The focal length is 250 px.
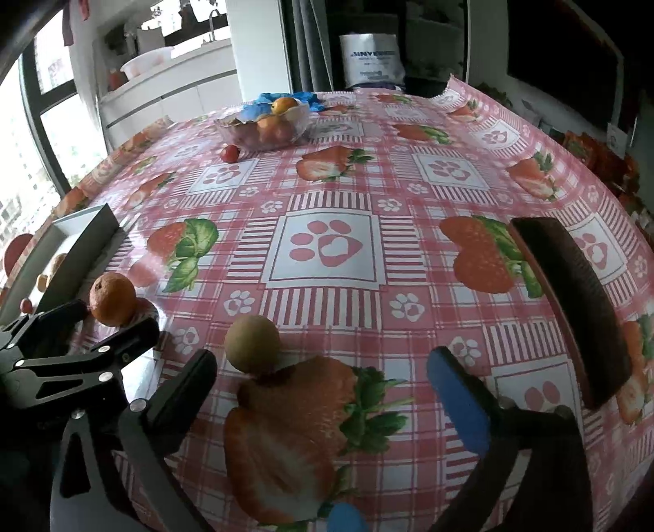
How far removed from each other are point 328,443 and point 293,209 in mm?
165

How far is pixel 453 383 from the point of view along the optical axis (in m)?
0.076

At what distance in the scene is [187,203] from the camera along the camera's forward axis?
0.228 metres

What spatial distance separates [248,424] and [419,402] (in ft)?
0.263

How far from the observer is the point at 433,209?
0.603 ft

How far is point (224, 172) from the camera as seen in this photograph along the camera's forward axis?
26.2cm

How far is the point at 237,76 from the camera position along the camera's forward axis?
98.6 cm

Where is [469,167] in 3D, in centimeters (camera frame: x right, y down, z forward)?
(17.1, -12.9, 23.0)

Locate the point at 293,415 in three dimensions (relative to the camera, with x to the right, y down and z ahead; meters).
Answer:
(-0.012, 0.061, 0.101)

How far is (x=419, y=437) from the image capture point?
0.294ft

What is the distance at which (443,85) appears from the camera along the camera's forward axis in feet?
3.771

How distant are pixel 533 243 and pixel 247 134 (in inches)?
12.29

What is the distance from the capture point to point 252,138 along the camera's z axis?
0.859 feet

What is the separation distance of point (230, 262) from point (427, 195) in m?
0.170

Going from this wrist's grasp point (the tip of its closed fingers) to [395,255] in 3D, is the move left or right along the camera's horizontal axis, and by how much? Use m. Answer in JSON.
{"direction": "right", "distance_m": 0.047}

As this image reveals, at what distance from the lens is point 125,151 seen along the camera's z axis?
40.3 centimetres

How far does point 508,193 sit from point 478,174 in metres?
0.042

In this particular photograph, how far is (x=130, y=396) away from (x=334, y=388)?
0.123 meters

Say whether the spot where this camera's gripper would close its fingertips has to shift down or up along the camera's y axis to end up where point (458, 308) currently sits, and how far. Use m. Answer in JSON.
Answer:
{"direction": "up", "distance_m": 0.020}

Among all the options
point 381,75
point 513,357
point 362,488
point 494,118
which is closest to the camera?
point 362,488

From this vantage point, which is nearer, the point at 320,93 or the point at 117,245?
the point at 117,245

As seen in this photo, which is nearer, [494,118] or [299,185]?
[299,185]

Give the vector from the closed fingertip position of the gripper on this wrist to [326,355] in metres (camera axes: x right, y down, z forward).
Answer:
(0.002, 0.000, -0.010)

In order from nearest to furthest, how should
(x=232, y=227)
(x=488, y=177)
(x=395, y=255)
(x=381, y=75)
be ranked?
(x=395, y=255) < (x=232, y=227) < (x=488, y=177) < (x=381, y=75)

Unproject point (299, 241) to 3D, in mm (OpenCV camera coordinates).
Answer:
(-15, -27, 170)

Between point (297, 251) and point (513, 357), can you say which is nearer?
point (513, 357)

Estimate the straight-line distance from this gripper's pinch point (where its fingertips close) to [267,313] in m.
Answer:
0.037
